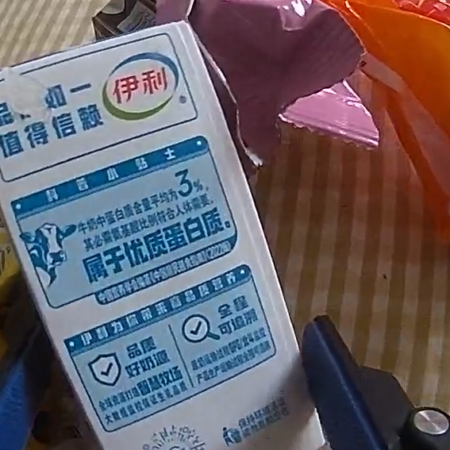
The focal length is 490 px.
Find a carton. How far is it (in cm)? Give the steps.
Pixel: (106, 154)
Edges: (41, 315), (263, 235)
Span in the image = sqrt((263 - 41)^2 + (315 - 235)^2) = 236 px
Actual span: about 4.9 cm
Depth = focal length * actual span / span in the image = 490 * 4.9 / 236 = 10.2 cm
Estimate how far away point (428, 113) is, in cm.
12.5
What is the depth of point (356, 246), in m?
0.16
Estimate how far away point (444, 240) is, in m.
0.14
